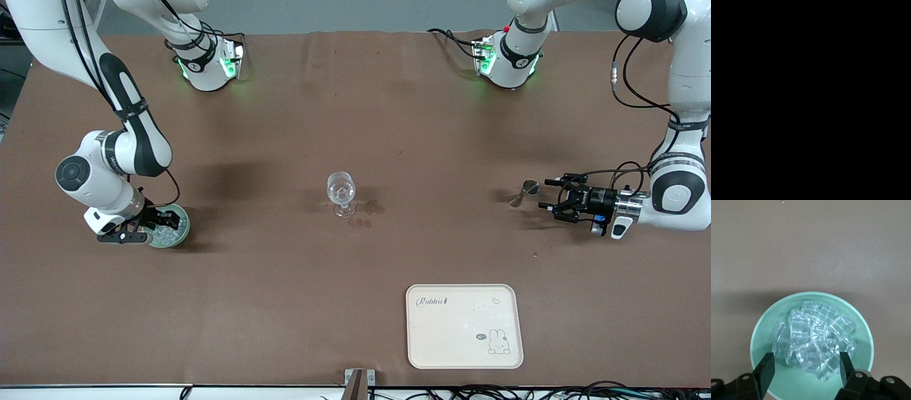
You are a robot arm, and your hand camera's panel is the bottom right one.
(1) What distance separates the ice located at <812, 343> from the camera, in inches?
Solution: 8.0
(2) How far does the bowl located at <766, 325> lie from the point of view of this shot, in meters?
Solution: 0.192
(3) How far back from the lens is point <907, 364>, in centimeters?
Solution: 22.5
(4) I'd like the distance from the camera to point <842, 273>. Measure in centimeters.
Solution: 21.6
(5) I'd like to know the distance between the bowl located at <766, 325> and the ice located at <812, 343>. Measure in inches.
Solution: 2.4
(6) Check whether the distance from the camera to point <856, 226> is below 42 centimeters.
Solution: Yes.
